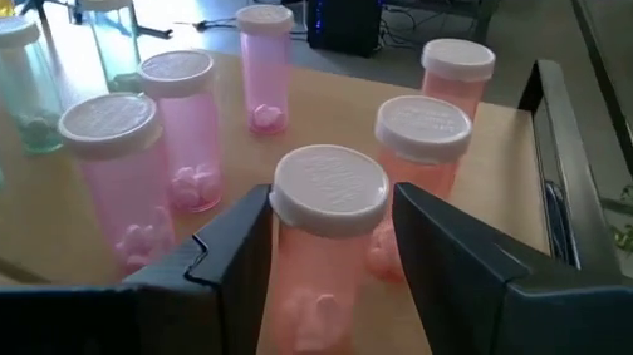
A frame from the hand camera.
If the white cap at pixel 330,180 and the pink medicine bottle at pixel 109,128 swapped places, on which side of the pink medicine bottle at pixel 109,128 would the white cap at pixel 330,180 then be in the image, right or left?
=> left
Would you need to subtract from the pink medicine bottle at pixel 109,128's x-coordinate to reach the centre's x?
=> no
